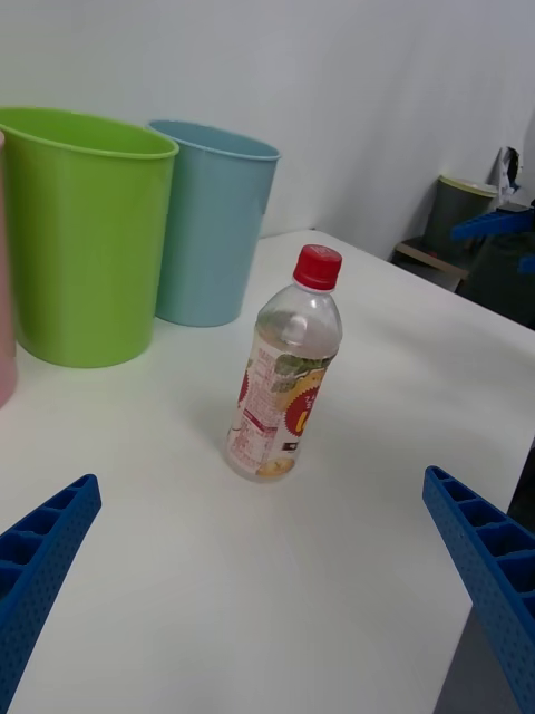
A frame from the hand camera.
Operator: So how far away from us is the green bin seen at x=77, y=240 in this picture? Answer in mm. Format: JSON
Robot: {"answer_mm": 385}
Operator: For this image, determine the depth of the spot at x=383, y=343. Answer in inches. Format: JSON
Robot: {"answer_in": 26.4}
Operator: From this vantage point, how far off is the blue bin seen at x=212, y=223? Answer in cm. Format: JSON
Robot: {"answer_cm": 50.3}
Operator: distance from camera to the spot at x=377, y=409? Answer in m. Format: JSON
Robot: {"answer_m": 0.522}
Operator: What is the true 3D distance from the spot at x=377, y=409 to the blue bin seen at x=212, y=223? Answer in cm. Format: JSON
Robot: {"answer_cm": 29.1}
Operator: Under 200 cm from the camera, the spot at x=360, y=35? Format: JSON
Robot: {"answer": true}
